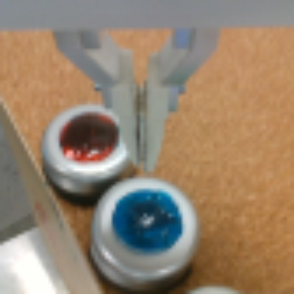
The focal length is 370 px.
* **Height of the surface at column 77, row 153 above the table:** 41 mm
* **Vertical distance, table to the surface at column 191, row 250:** 36 mm
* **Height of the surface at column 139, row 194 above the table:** 44 mm
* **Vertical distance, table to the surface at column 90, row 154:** 41 mm
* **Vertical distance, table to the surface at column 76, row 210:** 0 mm
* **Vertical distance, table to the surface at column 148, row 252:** 43 mm
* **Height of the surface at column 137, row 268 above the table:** 37 mm
